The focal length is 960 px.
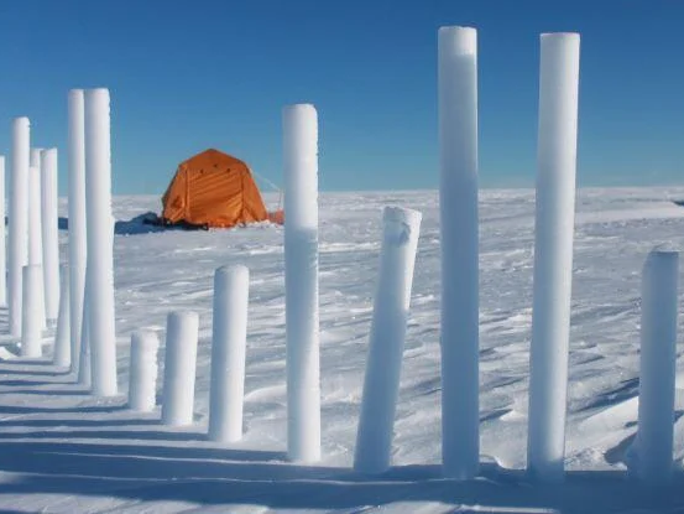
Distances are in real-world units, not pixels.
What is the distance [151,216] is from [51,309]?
1301 cm

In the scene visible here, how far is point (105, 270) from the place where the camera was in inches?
155

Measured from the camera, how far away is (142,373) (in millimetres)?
3706

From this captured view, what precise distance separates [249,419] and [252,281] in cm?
527

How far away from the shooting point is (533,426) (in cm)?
262

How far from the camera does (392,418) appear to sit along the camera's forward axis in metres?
2.78

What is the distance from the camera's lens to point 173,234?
52.8 feet

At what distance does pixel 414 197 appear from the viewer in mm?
41306

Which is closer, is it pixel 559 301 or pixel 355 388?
pixel 559 301

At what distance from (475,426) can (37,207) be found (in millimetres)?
4586

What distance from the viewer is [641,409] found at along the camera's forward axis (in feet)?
8.48

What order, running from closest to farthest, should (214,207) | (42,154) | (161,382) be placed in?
1. (161,382)
2. (42,154)
3. (214,207)

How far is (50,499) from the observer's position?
8.78 ft

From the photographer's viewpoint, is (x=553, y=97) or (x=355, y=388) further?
(x=355, y=388)

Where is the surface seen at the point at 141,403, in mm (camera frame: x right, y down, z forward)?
(-768, 561, 3724)

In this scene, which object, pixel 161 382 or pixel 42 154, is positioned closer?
pixel 161 382

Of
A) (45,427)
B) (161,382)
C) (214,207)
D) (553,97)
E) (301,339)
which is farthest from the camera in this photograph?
(214,207)

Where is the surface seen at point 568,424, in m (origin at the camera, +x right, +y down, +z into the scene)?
(0.78, 0.58, 3.29)

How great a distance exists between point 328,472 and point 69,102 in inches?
83.7

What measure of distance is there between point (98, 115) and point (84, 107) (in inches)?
3.3

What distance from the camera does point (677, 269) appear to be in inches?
100

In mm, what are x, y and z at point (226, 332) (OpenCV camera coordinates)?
(-372, 245, 3131)

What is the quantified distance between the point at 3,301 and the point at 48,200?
2.35 meters
